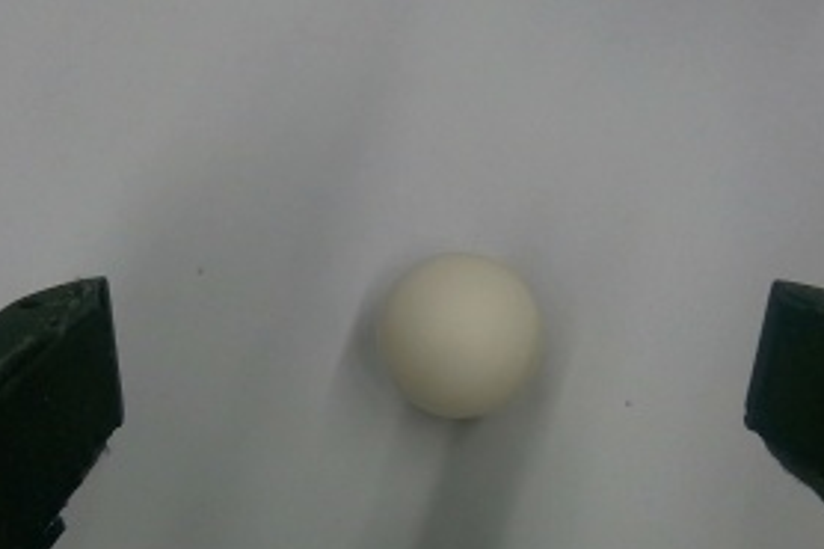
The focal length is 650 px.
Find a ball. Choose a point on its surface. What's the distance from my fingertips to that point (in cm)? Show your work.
Where the fingertips would meet: at (431, 301), depth ≈ 11.4 cm
Ball: at (457, 336), depth ≈ 14.6 cm
Forward = object depth - fingertip depth = 14.6 - 11.4 = 3.2 cm
Right of the fingertips ≈ 0.9 cm
Down from the fingertips ≈ 1.0 cm
Straight-line distance = √(forward² + right² + down²) = √(3.2² + 0.9² + 1.0²) = 3.5 cm
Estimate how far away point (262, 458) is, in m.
0.178
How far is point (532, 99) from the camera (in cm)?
20.4
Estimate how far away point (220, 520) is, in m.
0.174
